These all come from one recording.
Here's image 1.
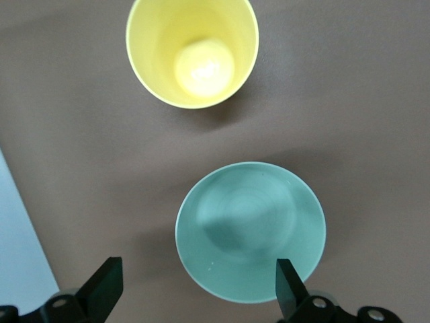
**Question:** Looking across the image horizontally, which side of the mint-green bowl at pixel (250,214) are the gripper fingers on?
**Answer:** Left.

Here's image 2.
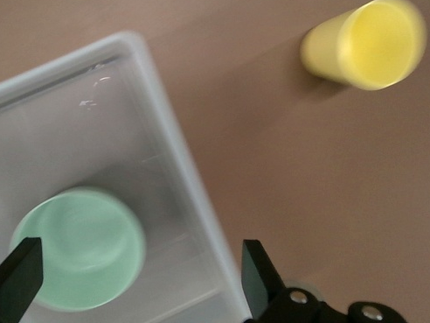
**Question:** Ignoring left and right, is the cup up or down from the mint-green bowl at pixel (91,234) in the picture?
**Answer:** Up.

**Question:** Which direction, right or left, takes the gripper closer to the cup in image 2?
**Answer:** Right.

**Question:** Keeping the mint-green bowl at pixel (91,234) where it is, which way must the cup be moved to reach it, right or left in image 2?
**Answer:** Left.

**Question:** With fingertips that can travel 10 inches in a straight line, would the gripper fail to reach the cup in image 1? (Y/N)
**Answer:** N.

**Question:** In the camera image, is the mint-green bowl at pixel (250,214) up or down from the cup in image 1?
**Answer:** Down.

